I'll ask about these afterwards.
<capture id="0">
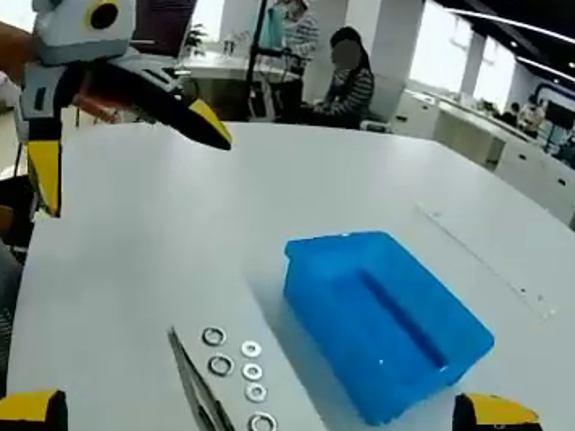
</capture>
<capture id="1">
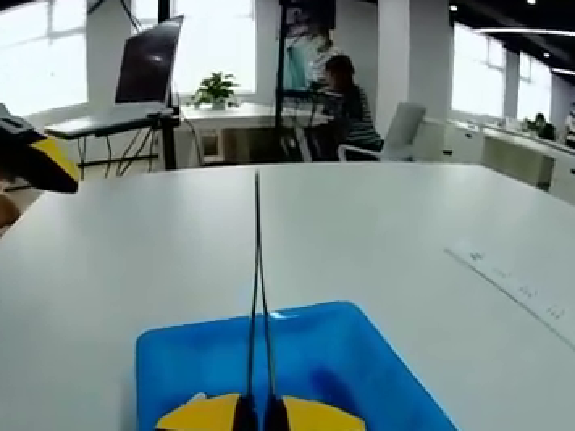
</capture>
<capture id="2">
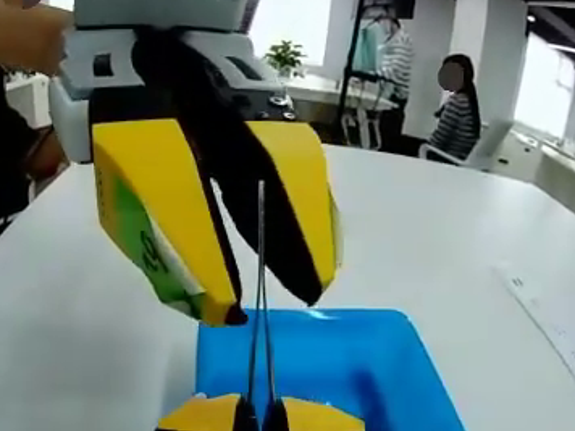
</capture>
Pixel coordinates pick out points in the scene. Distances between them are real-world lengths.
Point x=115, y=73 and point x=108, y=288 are 207mm apart.
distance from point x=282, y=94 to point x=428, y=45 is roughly 4868mm
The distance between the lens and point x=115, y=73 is 87mm.
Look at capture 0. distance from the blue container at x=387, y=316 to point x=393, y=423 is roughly 115mm
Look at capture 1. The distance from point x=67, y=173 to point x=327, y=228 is 317mm.
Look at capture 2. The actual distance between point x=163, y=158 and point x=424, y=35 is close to 4917mm.
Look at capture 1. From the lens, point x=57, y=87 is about 3456mm away.
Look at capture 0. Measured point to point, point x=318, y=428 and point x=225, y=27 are 4598mm apart.
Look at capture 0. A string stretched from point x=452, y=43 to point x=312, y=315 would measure 6142mm.
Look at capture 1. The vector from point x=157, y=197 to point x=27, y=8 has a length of 4857mm.
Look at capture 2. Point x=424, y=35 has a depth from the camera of 3899mm.
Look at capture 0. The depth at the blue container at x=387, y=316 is 308mm.
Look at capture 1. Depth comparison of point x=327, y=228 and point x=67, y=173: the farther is point x=327, y=228.
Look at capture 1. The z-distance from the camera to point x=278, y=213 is 467mm.
